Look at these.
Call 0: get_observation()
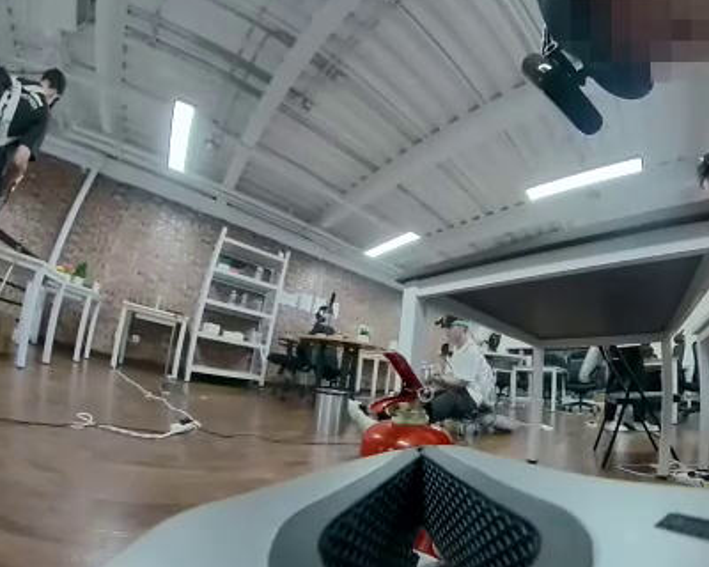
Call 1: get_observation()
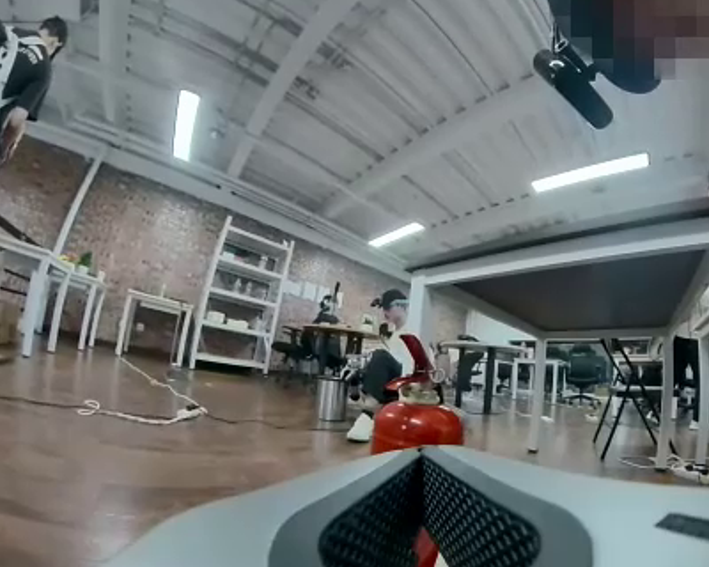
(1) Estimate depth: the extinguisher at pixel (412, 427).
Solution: 0.29 metres
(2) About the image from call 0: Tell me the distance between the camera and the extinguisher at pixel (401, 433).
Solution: 0.29 metres
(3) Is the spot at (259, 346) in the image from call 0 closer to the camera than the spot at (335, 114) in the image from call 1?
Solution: No
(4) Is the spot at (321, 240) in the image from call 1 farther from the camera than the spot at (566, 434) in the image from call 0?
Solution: Yes
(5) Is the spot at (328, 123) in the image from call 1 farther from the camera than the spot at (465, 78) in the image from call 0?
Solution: Yes
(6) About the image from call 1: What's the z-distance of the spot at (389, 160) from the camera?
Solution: 3.24 metres
